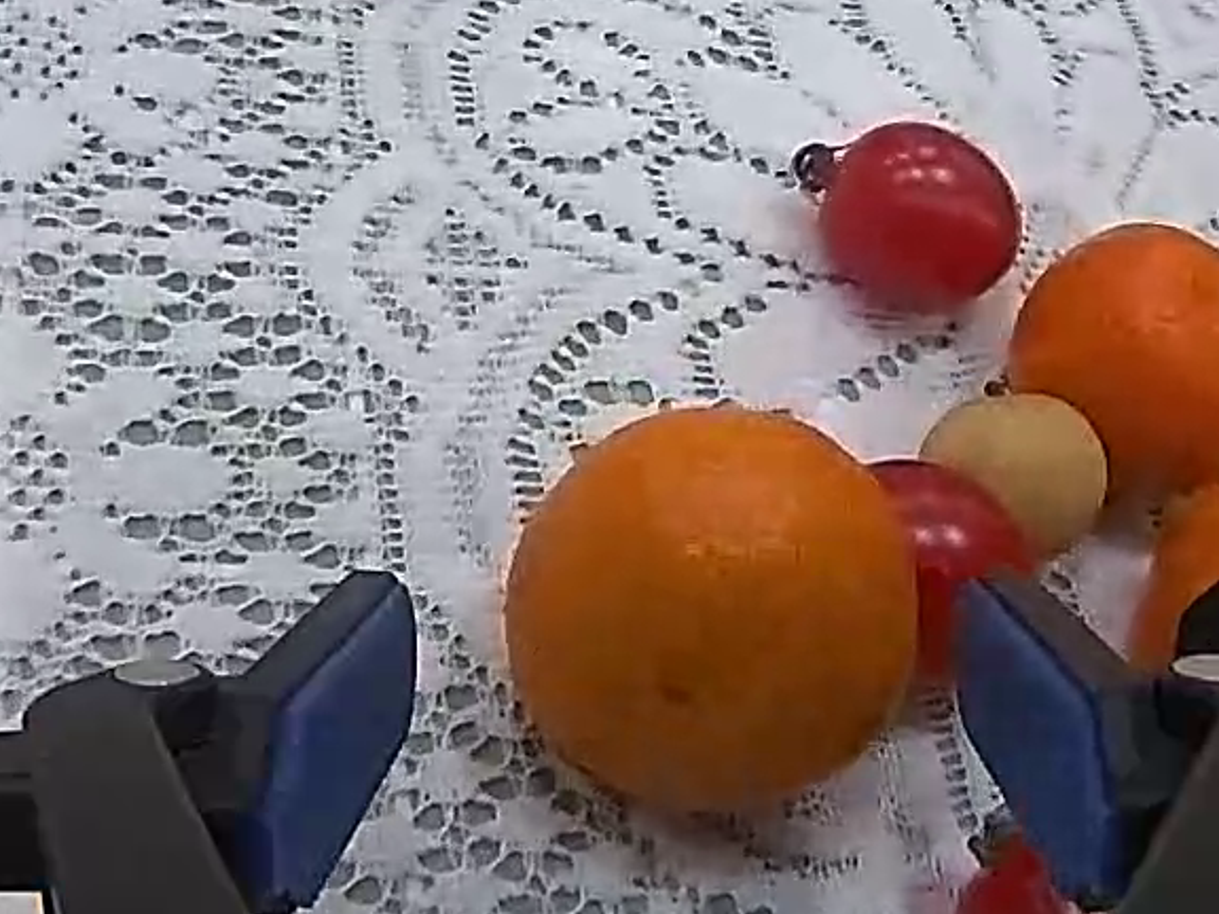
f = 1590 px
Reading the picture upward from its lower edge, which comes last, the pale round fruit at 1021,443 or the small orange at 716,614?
The pale round fruit
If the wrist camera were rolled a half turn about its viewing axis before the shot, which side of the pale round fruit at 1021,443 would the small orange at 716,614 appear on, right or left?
Right
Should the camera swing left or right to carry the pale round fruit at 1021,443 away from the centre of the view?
Left
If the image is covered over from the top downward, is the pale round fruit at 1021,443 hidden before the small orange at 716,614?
Yes
